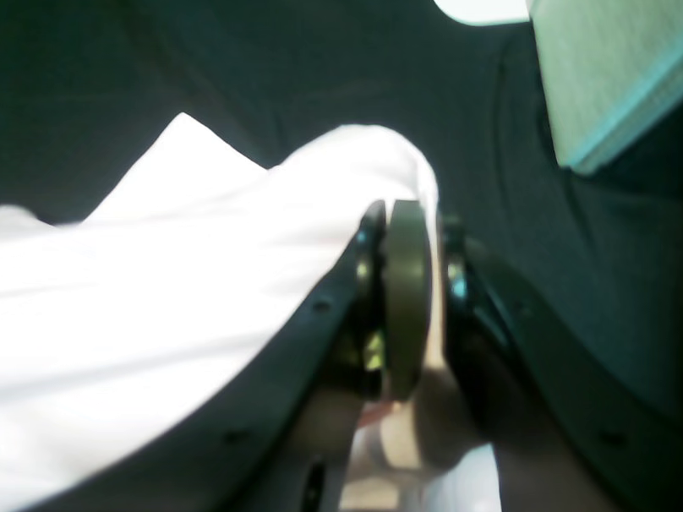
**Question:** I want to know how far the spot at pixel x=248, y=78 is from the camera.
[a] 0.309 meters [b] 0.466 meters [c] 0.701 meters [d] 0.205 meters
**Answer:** [a] 0.309 meters

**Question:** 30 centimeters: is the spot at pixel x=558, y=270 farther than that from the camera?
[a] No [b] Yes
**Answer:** [a] No

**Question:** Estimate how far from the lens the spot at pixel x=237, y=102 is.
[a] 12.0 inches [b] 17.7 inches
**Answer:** [a] 12.0 inches

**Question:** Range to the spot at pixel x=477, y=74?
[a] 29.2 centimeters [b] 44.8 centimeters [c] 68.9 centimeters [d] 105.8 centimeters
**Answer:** [a] 29.2 centimeters

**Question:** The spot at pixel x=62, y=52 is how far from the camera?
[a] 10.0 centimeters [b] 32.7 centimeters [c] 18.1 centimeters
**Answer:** [b] 32.7 centimeters

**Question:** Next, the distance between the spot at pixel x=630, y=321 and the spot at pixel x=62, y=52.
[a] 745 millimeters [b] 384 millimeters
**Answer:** [b] 384 millimeters

